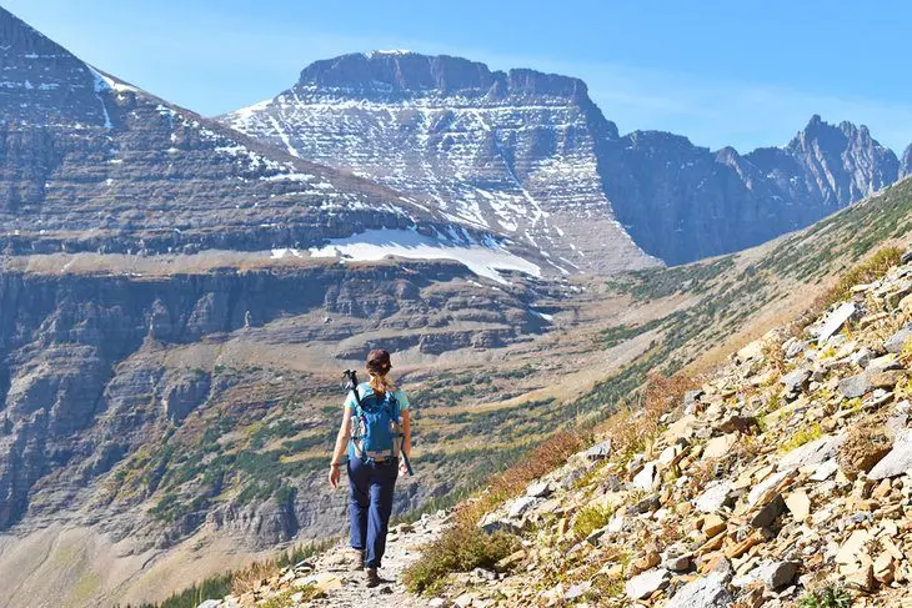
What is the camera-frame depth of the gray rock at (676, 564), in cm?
828.9
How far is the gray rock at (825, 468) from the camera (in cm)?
824.2
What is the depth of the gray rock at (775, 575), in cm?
702.3
